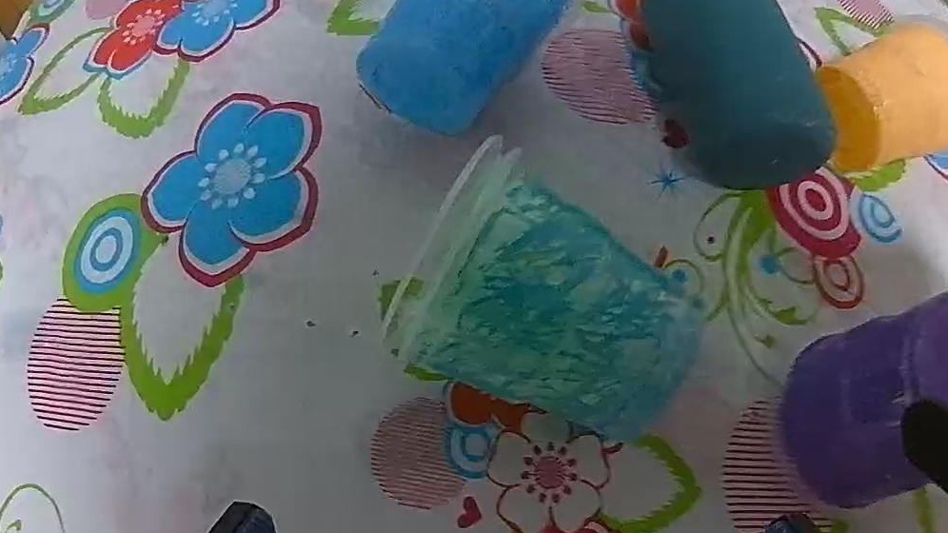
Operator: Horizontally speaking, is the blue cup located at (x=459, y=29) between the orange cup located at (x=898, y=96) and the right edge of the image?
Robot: No.
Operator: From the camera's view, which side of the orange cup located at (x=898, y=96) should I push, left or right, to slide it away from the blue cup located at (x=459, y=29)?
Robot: Left.
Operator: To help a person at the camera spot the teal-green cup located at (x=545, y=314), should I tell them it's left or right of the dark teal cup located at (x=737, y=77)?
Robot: Left.
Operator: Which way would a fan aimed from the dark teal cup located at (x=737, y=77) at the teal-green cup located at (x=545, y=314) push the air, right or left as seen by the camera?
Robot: Left.
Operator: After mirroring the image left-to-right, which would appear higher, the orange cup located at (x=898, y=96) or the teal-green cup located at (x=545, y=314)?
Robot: The orange cup.
